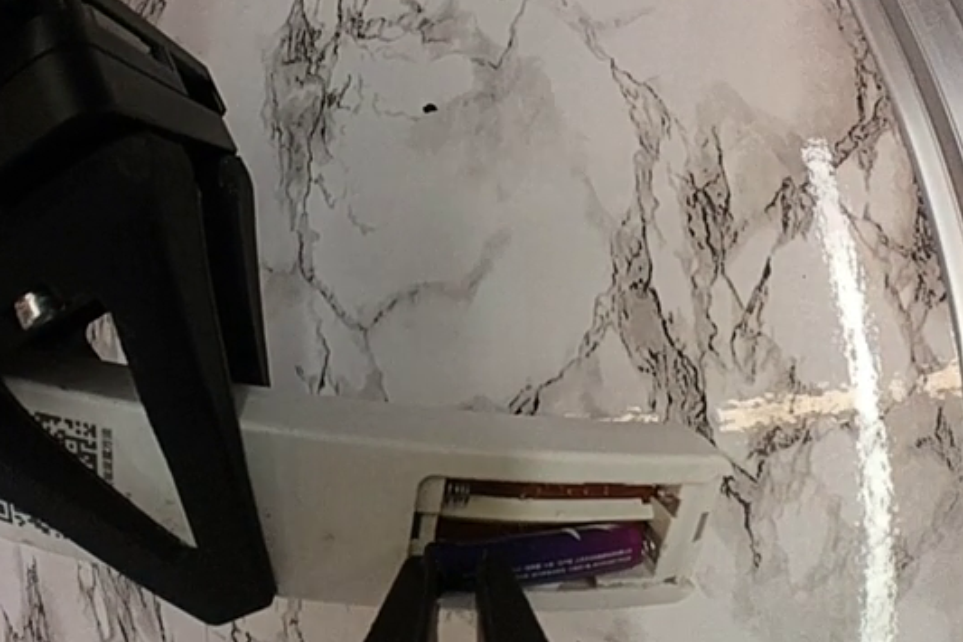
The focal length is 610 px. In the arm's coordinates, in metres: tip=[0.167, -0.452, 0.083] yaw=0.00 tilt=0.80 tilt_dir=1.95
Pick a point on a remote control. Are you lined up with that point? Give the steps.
Remote control: at (376, 460)
Where the gripper would land if lowered straight down: (462, 578)
Gap right in the image ≈ -0.010 m
Gap up in the image ≈ 0.021 m
Image right, in the arm's axes = (cos(yaw), sin(yaw)) = (cos(0.00), sin(0.00)) = (1.000, 0.000)
Image up, in the arm's axes = (-sin(yaw), cos(yaw)) = (0.000, 1.000)
Move = gap right · image right + gap up · image up = -0.010 · (1.000, 0.000) + 0.021 · (0.000, 1.000) = (-0.010, 0.021) m
Goal = tip + move = (0.167, -0.452) + (-0.010, 0.021) = (0.157, -0.431) m
Distance to move = √((-0.010)² + 0.021²) = 0.023 m
Lined up (within 0.02 m)? 0.023 ≥ 0.02, so no
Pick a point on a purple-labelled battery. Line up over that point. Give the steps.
Purple-labelled battery: at (557, 550)
Where the gripper would land if lowered straight down: (462, 578)
Gap right in the image ≈ 0.015 m
Gap up in the image ≈ 0.003 m
Image right, in the arm's axes = (cos(yaw), sin(yaw)) = (cos(0.00), sin(0.00)) = (1.000, 0.000)
Image up, in the arm's axes = (-sin(yaw), cos(yaw)) = (0.000, 1.000)
Move = gap right · image right + gap up · image up = 0.015 · (1.000, 0.000) + 0.003 · (0.000, 1.000) = (0.015, 0.003) m
Goal = tip + move = (0.167, -0.452) + (0.015, 0.003) = (0.182, -0.449) m
Distance to move = √(0.015² + 0.003²) = 0.015 m
Lined up before the move (within 0.02 m)? 0.015 < 0.02, so yes
